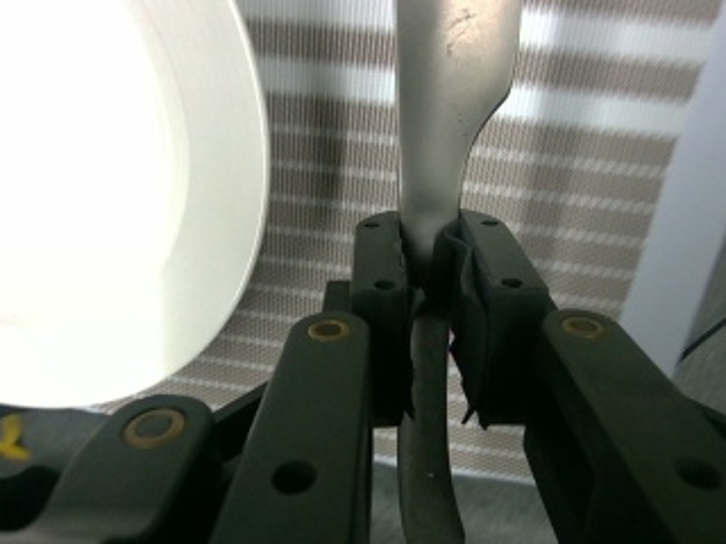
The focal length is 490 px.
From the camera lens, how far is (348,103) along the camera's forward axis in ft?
0.584

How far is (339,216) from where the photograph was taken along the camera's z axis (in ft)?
0.639

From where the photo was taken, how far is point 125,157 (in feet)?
0.626

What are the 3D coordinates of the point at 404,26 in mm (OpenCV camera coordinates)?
(7, -43, 85)

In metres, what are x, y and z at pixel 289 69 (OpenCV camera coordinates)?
(-0.026, -0.072, 0.177)

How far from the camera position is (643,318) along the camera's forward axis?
186 millimetres

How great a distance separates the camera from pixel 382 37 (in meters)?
0.167

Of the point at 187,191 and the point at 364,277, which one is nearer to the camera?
the point at 364,277

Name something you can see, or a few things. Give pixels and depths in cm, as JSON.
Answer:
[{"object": "plate", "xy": [60, 193], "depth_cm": 20.5}, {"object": "knife", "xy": [450, 100], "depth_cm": 9.0}]

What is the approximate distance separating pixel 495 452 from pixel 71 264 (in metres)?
0.201

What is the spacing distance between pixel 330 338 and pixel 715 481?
5.1cm

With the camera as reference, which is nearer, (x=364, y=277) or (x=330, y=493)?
(x=330, y=493)

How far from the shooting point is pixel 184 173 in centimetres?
18.2

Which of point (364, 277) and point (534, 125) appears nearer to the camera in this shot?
point (364, 277)

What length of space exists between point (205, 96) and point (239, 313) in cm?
9.5

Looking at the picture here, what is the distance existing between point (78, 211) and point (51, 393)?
0.078 meters

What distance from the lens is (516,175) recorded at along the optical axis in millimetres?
175

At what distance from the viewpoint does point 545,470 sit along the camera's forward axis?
0.078m
